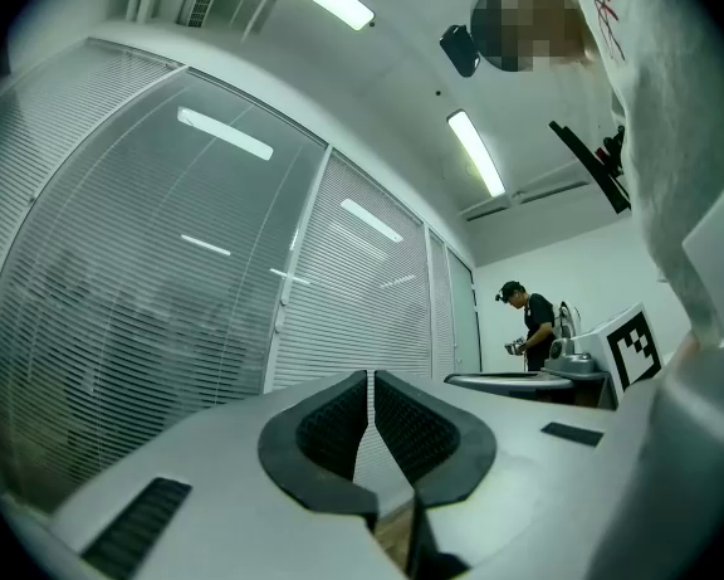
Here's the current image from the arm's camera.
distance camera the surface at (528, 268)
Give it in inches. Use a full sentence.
In camera coordinates, the surface at (528, 268) has a depth of 83.4 inches.

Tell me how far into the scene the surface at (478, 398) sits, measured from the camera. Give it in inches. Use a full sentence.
From the viewpoint of this photo, the surface at (478, 398) is 2.5 inches away.

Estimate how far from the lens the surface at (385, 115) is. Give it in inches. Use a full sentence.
The camera's distance to the surface at (385, 115) comes out to 69.9 inches.

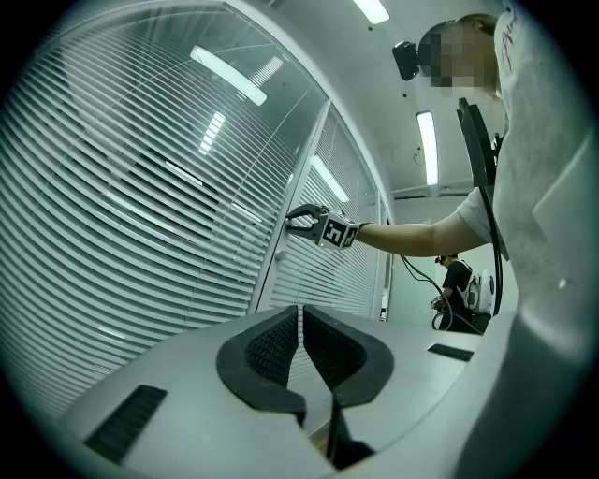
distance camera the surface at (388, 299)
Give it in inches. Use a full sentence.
In camera coordinates, the surface at (388, 299) has a depth of 78.9 inches.

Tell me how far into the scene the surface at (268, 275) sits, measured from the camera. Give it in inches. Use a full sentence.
From the viewpoint of this photo, the surface at (268, 275) is 15.0 inches away.

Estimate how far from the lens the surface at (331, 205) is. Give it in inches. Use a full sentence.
The camera's distance to the surface at (331, 205) comes out to 27.2 inches.

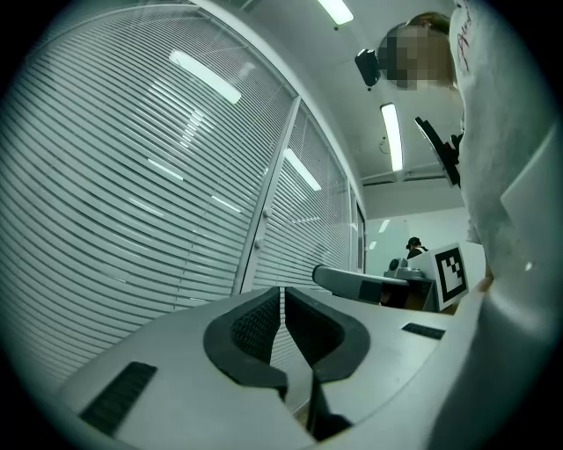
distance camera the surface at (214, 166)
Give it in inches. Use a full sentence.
In camera coordinates, the surface at (214, 166) has a depth of 14.2 inches.

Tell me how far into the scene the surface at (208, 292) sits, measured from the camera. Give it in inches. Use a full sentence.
From the viewpoint of this photo, the surface at (208, 292) is 12.4 inches away.

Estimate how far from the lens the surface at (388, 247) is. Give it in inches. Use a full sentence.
The camera's distance to the surface at (388, 247) comes out to 83.2 inches.

